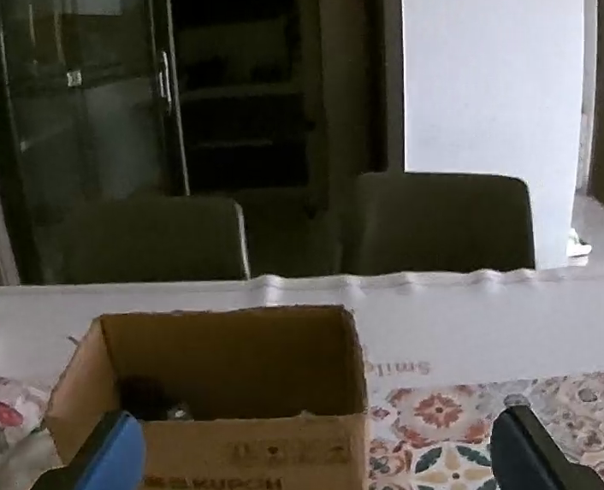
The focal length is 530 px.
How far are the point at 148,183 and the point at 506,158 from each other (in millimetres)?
1224

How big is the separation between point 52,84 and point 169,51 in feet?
1.520

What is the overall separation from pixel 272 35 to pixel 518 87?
83.4 cm

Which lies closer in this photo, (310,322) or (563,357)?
(310,322)

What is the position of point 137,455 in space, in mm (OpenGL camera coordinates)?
(-39, -48, -112)

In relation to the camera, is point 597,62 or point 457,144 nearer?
point 457,144

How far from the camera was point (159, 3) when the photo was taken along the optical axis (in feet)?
5.124

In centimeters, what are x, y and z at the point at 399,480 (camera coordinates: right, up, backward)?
(9.0, -21.9, -45.2)

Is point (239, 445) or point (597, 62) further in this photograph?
point (597, 62)

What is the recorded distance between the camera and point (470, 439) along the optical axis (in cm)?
49.4

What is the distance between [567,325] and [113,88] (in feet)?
5.190

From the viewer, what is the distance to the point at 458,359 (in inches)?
24.66

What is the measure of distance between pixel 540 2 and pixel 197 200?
1247 millimetres

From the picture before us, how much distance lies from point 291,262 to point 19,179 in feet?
3.668

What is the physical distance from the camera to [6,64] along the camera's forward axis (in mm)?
1645

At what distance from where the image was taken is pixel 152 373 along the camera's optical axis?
48.4 centimetres

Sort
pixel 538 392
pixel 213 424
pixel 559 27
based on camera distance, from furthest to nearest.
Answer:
pixel 559 27 → pixel 538 392 → pixel 213 424

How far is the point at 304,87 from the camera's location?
1.785m

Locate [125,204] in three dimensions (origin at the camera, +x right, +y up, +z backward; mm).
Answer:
(-326, 76, -937)

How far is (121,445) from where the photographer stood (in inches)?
4.17

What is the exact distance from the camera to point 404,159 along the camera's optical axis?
161.8 centimetres

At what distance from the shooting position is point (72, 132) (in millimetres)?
1748

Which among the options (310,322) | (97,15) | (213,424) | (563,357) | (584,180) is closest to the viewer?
(213,424)
